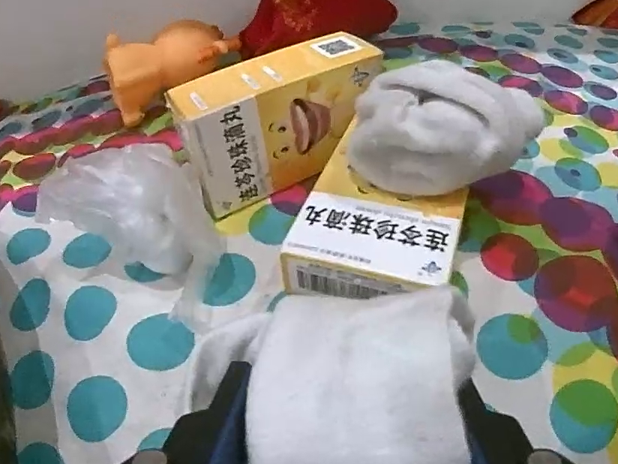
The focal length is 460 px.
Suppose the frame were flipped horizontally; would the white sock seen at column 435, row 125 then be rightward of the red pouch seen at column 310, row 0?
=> no
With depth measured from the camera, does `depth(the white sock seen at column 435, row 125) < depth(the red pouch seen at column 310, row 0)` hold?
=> yes
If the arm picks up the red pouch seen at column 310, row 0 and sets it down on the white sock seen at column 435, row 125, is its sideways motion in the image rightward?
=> yes
